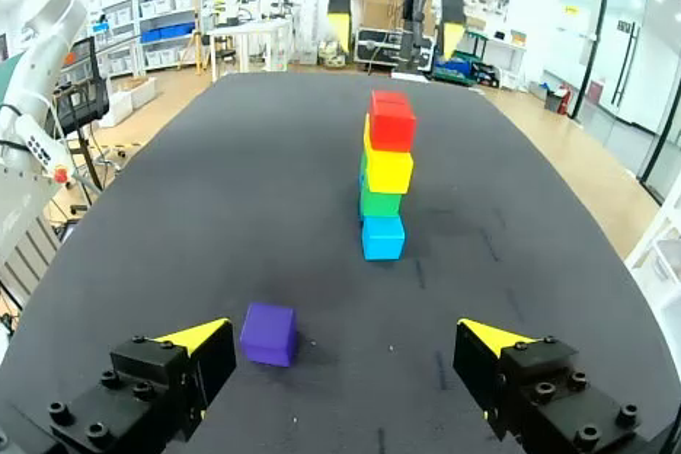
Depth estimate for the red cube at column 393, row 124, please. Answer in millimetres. 220
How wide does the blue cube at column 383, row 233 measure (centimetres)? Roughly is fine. 3
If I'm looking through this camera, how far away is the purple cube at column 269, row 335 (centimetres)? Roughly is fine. 17
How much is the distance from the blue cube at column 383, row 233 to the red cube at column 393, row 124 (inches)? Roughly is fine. 3
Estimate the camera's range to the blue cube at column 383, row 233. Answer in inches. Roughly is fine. 10
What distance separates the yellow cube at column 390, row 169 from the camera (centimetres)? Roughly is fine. 23
